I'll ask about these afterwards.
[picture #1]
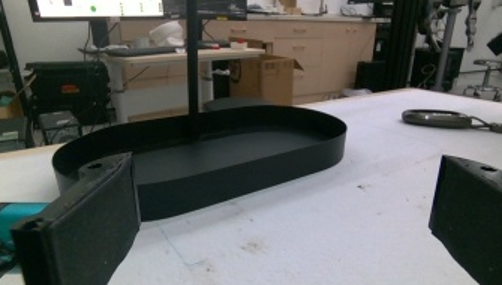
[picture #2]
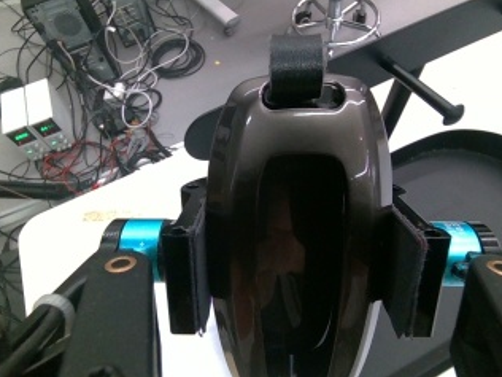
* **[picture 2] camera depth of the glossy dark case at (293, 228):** 81 millimeters.
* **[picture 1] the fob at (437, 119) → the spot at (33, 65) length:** 2650 millimeters.
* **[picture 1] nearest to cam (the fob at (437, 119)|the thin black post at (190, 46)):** The thin black post.
